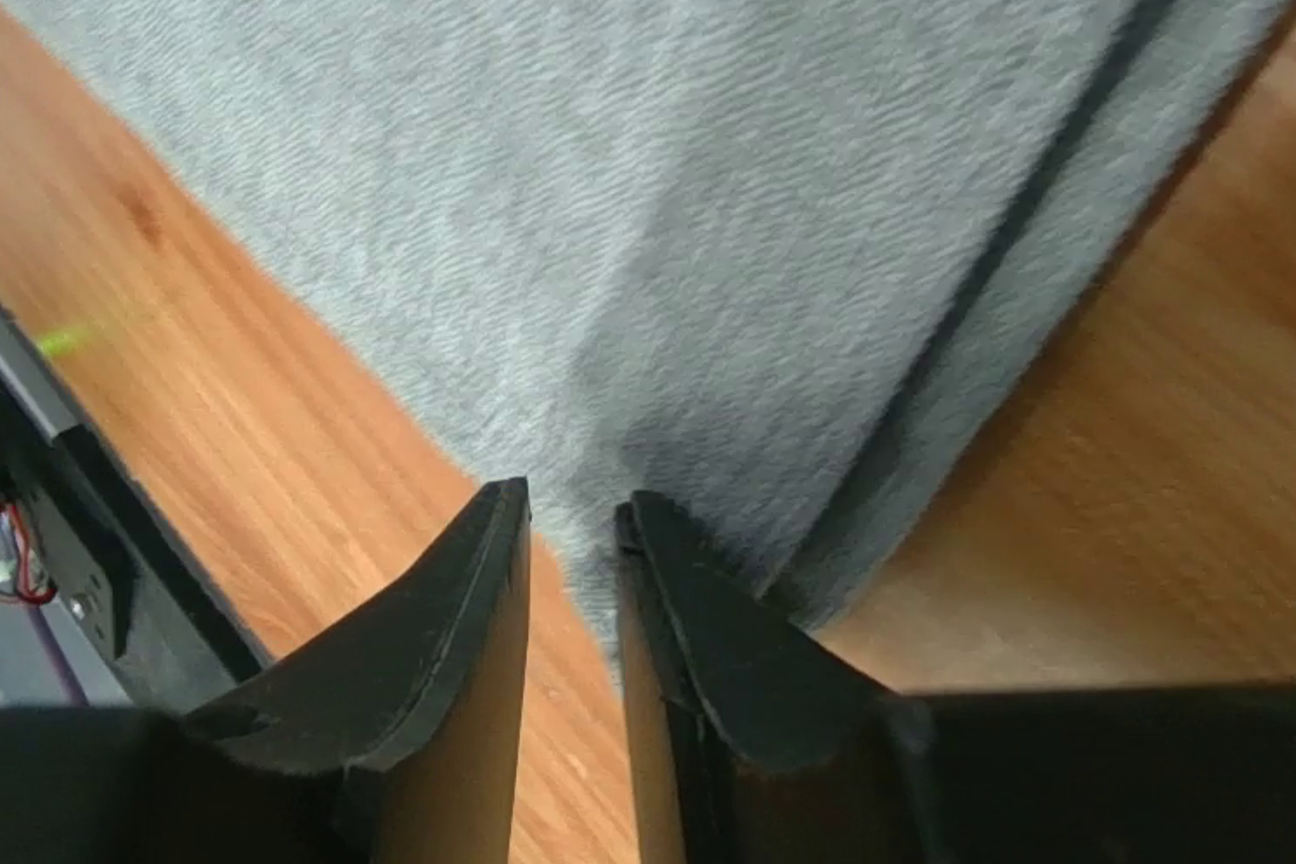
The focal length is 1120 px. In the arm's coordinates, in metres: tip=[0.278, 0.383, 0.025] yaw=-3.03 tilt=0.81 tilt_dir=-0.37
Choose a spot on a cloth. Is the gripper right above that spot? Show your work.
Cloth: at (678, 71)
Spot straight below the gripper: (606, 487)
Offset right in the image ≈ 0.011 m
Offset up in the image ≈ 0.059 m
Image right, in the arm's axes = (cos(yaw), sin(yaw)) = (cos(-3.03), sin(-3.03)) = (-0.994, -0.111)
Image up, in the arm's axes = (-sin(yaw), cos(yaw)) = (0.111, -0.994)
Move = offset right × image right + offset up × image up = 0.011 × (-0.994, -0.111) + 0.059 × (0.111, -0.994) = (-0.004, -0.060) m
New position = tip + move = (0.278, 0.383) + (-0.004, -0.060) = (0.274, 0.323) m
Length of the move = √((-0.004)² + (-0.060)²) = 0.060 m
Lined up (within 0.02 m)? 0.060 ≥ 0.02, so no
